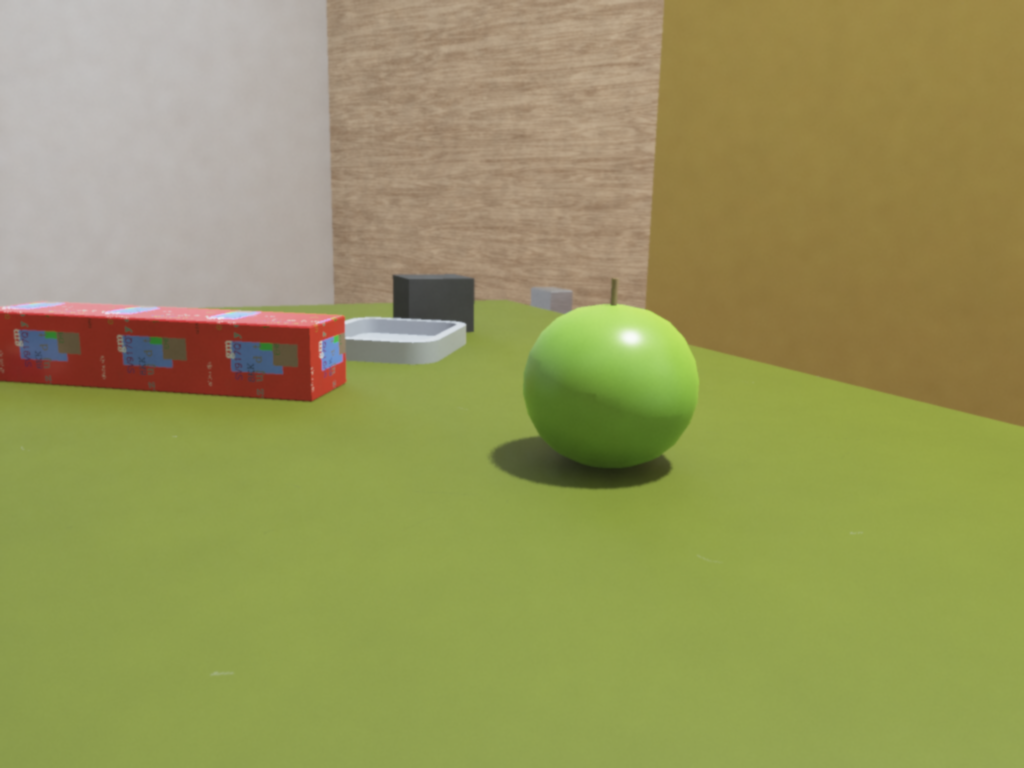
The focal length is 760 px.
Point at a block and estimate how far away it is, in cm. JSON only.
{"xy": [434, 298], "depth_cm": 59.3}
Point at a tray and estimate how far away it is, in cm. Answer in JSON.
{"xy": [402, 348], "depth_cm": 47.2}
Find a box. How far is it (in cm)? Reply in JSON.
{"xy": [173, 349], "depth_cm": 37.9}
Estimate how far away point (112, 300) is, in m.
2.741
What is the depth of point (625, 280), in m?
2.895
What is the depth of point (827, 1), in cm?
68.1
